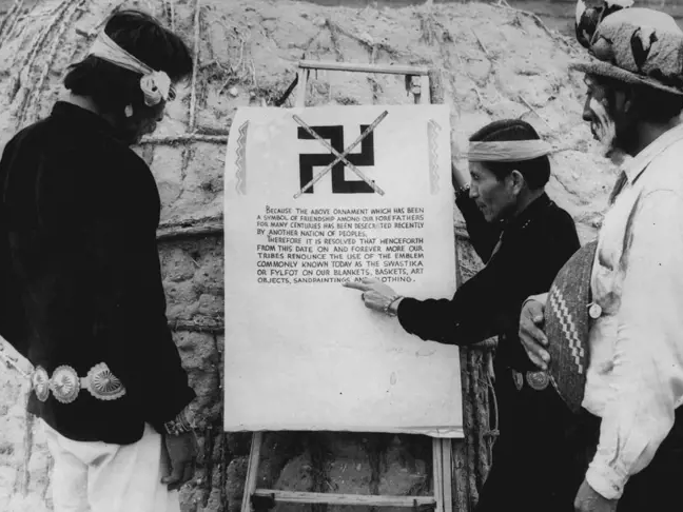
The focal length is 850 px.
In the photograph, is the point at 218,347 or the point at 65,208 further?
the point at 218,347

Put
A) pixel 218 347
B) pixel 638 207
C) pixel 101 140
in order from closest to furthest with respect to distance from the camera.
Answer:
pixel 638 207
pixel 101 140
pixel 218 347

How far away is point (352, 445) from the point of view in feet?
9.76

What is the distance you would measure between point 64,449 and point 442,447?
1252 mm

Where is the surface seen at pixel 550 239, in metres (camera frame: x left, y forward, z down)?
(-0.59, 2.39, -0.05)

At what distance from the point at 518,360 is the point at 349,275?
682 mm

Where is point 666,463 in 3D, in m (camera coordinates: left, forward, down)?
(-0.69, 1.81, 0.44)

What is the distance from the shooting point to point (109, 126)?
83.0 inches

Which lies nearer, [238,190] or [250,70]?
[238,190]

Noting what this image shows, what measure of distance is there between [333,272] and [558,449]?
921 millimetres

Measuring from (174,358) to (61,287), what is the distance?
32 cm

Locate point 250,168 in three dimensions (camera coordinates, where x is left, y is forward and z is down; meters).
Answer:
(0.30, 2.84, -0.29)

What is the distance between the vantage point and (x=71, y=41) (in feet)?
10.9

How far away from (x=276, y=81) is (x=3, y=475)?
178 cm

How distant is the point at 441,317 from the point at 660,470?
884 millimetres

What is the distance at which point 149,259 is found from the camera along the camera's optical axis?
206 centimetres

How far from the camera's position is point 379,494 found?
293cm

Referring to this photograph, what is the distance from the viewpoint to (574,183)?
3.49 metres

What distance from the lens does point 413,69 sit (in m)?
2.98

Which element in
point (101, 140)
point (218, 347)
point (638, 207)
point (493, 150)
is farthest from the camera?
point (218, 347)

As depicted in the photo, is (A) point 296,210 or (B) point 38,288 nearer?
(B) point 38,288

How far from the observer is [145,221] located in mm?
2082

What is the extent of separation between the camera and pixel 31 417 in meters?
3.04
